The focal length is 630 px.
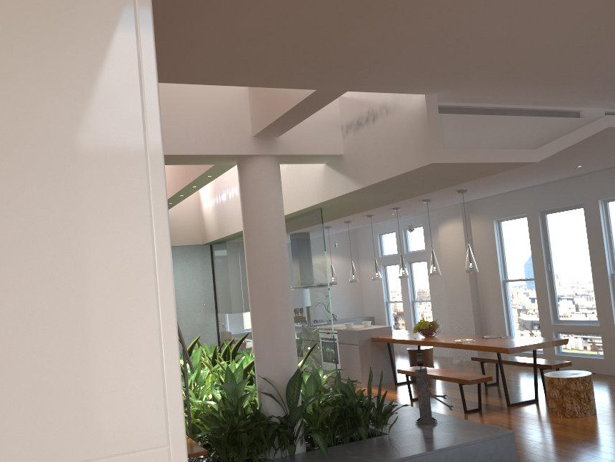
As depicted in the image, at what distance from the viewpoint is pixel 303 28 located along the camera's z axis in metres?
2.80

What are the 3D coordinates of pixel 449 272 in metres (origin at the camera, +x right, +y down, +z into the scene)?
(2.53, 0.74, 11.30)

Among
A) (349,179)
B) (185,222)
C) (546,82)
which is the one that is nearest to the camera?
(546,82)

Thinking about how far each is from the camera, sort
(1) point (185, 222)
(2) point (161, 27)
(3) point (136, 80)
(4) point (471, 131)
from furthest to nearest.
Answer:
1. (1) point (185, 222)
2. (4) point (471, 131)
3. (2) point (161, 27)
4. (3) point (136, 80)

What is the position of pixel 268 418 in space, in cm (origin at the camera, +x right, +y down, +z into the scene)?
(-27, 132, 444)

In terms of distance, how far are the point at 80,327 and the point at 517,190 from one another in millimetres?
9485

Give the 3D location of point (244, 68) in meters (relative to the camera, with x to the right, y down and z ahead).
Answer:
(-0.32, -0.83, 3.23)

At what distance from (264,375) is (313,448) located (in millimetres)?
711

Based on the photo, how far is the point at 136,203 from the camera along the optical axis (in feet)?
3.74

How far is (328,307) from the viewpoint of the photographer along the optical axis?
5.74m

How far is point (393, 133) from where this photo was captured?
437 cm

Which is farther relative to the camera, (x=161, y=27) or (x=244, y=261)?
(x=244, y=261)

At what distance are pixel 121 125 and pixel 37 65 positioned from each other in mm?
171

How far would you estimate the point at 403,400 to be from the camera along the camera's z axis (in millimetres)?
8027

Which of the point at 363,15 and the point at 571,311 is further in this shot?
the point at 571,311

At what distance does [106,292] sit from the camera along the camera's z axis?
43.3 inches

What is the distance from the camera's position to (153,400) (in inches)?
43.8

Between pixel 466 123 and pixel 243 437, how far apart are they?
104 inches

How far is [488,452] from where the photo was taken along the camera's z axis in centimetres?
454

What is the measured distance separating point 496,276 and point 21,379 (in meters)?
10.0

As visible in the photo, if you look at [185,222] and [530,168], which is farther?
[185,222]

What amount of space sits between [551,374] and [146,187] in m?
6.43

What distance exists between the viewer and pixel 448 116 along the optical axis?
4.26 m
